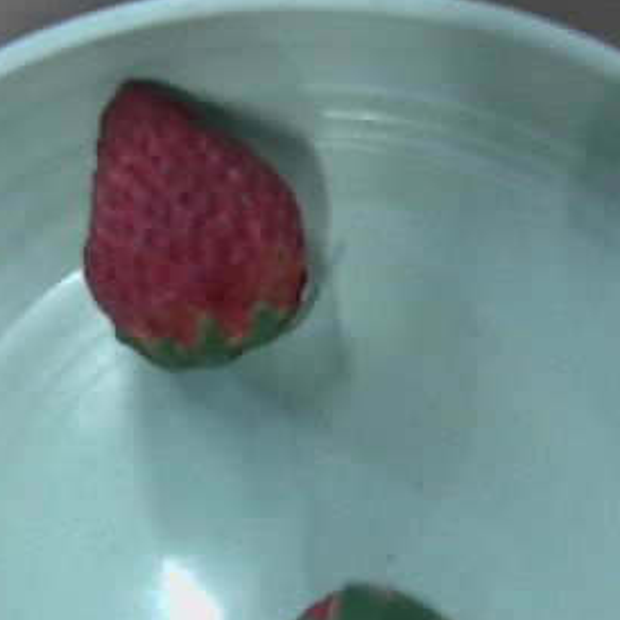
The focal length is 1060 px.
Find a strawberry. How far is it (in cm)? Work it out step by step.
Location: (195, 229)
Opposite edges: (182, 367), (211, 129)
Apparent size = sqrt((211 - 182)**2 + (367 - 129)**2) = 240 px
Actual size ~ 3.3 cm
Depth = focal length * actual size / apparent size = 1060 * 3.3 / 240 = 14.6 cm
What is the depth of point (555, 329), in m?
0.164
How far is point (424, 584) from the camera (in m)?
0.182
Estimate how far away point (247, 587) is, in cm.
18.2
